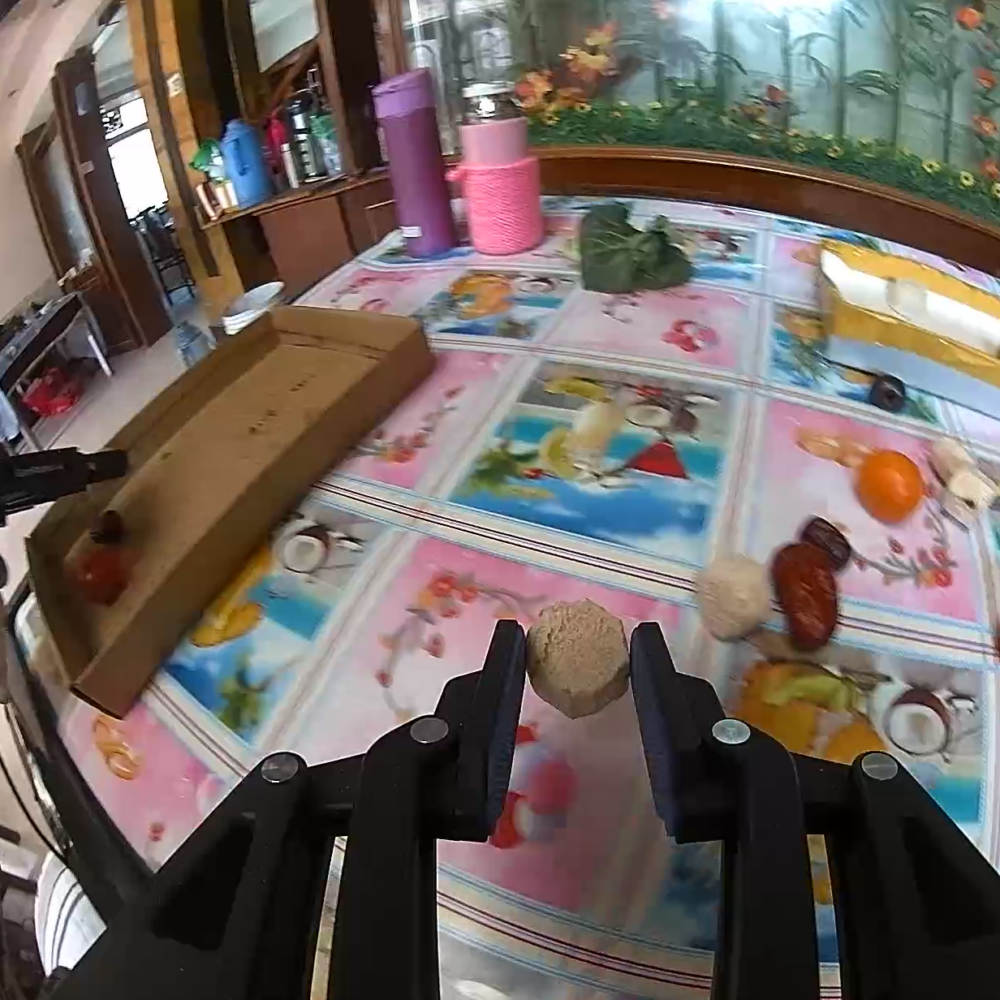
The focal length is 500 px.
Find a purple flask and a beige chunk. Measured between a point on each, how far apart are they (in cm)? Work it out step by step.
Purple flask: at (406, 100), depth ≈ 35.7 cm
Beige chunk: at (577, 649), depth ≈ 11.3 cm
Gap in the image plane ≈ 47.1 cm
Depth gap = 35.7 − 11.3 = 24.4 cm
Total distance = √(gap in the image plane² + depth gap²) = √(47.1² + 24.4²) = 53.0 cm
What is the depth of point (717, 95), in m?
0.91
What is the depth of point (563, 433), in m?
0.27
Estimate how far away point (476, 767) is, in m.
0.07
